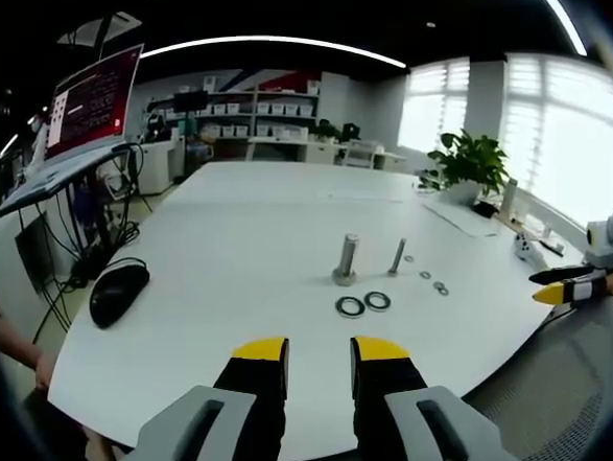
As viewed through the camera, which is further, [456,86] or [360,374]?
[456,86]

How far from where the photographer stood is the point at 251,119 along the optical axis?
449.2 centimetres

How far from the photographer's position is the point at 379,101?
4.632 meters

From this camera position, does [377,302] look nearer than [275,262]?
Yes

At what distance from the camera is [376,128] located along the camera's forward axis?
4823 mm

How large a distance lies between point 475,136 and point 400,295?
312.4 centimetres

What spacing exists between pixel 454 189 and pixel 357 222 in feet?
2.183

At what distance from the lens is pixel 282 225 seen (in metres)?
0.443

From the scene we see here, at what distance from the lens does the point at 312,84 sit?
449.8 centimetres

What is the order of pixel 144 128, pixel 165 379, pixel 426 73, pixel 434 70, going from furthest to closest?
pixel 144 128, pixel 426 73, pixel 434 70, pixel 165 379

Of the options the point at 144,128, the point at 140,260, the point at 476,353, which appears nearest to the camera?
the point at 476,353

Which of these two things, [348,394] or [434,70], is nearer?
[348,394]

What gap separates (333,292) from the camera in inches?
10.95

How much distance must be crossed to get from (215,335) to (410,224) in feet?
1.644

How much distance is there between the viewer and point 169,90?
150.55 inches

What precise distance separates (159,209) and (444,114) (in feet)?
12.762

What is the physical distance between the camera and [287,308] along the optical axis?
0.244 m

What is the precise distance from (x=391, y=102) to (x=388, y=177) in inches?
169.36

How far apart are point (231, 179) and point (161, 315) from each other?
620mm

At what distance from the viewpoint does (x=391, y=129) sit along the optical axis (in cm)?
424.6

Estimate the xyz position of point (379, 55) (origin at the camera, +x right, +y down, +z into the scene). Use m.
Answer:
(1.360, -3.422, 3.127)

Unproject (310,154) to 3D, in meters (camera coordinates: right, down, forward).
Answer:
(0.050, -1.021, 2.839)

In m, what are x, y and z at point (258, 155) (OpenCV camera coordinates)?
(-1.048, -1.635, 4.537)
